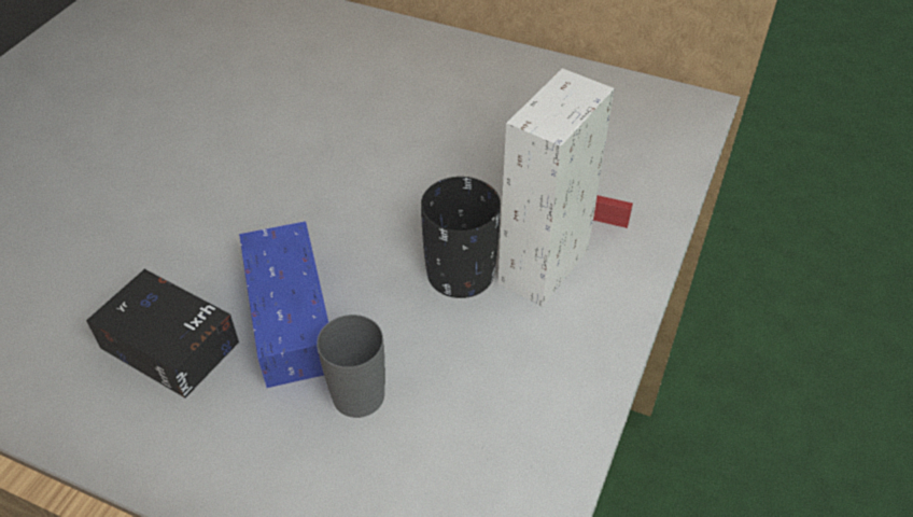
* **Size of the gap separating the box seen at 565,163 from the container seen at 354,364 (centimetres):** 19.6
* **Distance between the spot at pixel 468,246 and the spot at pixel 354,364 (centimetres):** 18.7
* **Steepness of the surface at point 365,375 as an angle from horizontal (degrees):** 89
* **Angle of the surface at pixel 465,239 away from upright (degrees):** 0
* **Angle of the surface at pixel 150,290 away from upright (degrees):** 90
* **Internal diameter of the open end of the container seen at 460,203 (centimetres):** 8.9
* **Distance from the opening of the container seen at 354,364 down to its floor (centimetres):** 9.8
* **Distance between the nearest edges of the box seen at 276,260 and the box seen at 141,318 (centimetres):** 2.3
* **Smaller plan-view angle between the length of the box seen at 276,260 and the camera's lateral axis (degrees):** 74
